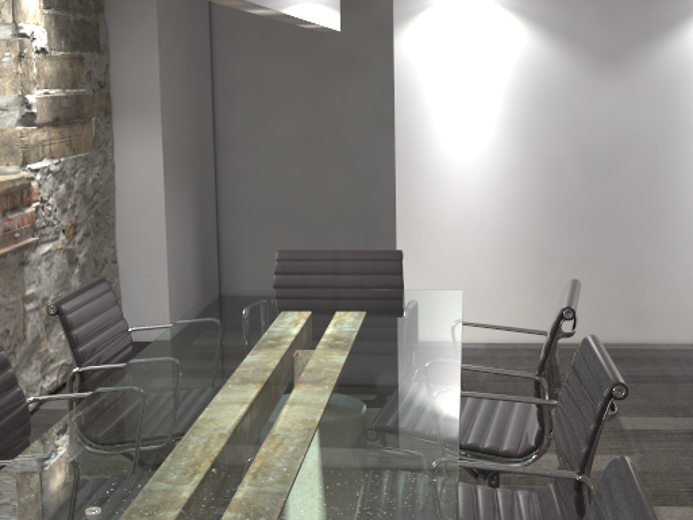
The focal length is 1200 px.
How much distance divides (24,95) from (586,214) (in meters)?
2.99

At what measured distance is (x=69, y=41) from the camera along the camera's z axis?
19.5ft

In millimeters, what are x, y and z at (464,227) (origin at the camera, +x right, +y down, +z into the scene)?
(639, -177, 6528)

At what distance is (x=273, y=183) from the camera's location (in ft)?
26.2

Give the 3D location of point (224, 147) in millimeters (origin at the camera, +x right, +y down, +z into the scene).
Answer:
(-812, -749, 7979)

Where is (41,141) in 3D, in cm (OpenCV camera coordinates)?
(-142, -55, 553)

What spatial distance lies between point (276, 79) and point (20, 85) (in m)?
2.79

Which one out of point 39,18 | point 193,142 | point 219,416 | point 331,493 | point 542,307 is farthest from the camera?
point 193,142

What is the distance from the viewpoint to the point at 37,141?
548 centimetres

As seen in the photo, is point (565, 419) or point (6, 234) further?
point (6, 234)

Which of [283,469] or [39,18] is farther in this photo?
[39,18]

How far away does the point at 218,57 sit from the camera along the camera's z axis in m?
7.89

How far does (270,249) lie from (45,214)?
2643mm

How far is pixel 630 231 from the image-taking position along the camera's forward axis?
6443mm

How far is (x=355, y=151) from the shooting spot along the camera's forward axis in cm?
789

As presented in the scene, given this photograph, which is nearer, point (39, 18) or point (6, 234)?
point (6, 234)

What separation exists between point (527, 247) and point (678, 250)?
2.62 ft

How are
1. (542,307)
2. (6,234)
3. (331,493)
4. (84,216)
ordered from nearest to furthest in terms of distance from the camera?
1. (331,493)
2. (6,234)
3. (84,216)
4. (542,307)

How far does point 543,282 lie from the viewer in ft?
21.4

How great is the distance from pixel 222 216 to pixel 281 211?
0.41 metres

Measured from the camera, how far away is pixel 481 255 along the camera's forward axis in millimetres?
6541

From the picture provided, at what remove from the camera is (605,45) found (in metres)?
6.30

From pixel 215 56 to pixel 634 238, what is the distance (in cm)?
306
